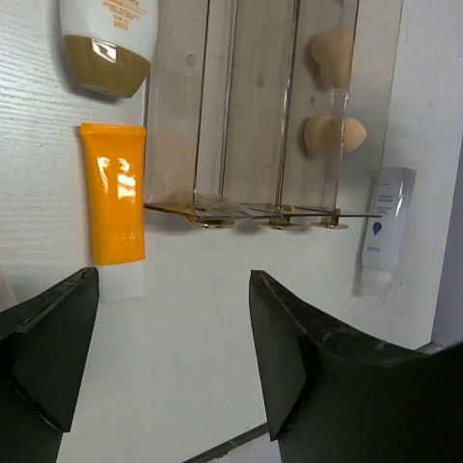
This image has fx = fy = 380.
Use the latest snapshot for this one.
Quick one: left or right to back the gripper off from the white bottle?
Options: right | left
left
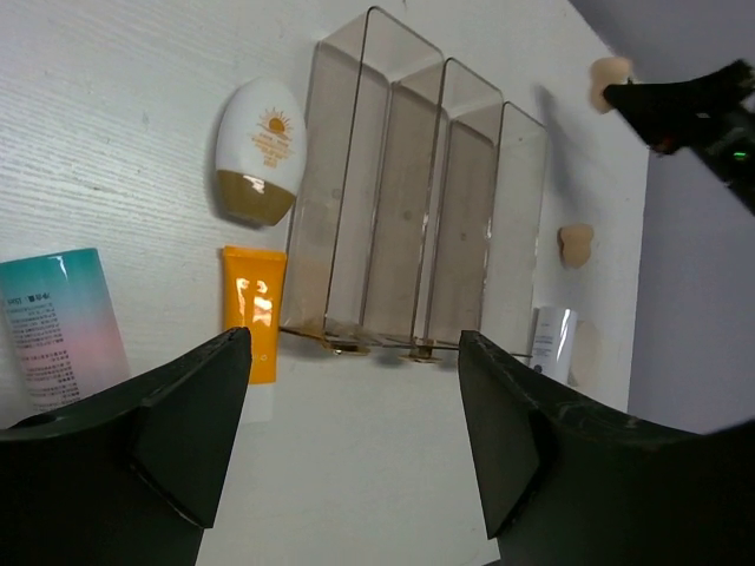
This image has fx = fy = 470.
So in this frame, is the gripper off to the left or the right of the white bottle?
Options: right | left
right
